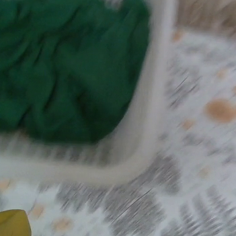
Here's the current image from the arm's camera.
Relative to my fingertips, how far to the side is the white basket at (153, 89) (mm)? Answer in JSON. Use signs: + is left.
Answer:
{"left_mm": 3}
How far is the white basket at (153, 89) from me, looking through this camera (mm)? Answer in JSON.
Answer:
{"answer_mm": 216}
